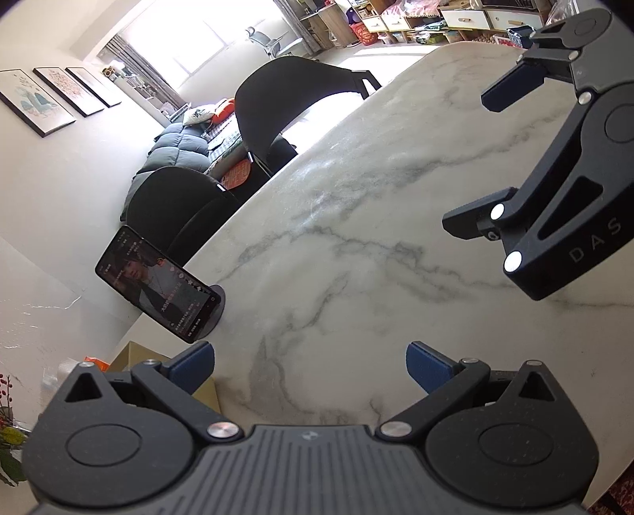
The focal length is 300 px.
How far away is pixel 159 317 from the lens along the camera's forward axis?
0.333 m

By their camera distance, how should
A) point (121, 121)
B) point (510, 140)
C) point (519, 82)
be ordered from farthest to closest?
point (121, 121) > point (510, 140) > point (519, 82)

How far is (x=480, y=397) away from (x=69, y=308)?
0.973 metres

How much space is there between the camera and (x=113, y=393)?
6.5cm

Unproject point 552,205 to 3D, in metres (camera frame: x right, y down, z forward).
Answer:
(0.075, -0.021, 0.066)

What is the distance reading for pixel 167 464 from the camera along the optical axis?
0.043 meters

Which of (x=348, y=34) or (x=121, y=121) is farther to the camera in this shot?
(x=348, y=34)

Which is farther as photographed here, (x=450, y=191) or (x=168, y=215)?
(x=168, y=215)

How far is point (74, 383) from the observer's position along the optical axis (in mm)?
66

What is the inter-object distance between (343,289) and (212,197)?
929mm

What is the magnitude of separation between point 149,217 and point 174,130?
2.170 metres

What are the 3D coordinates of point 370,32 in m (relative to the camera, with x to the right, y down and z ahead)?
(0.733, -2.908, 2.616)

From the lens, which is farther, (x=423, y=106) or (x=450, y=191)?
(x=423, y=106)

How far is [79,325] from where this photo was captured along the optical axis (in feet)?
2.177

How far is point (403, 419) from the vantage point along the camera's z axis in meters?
0.062

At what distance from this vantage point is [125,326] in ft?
2.750

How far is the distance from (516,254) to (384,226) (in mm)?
225

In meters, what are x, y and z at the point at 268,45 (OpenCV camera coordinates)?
(-0.634, -3.456, 3.446)

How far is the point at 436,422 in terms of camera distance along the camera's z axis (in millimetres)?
62

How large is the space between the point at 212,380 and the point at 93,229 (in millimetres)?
1076

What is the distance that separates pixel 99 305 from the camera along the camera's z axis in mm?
788

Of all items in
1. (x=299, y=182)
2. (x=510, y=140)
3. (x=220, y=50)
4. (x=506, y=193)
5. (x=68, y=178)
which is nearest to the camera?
(x=506, y=193)

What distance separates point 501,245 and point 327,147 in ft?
1.073
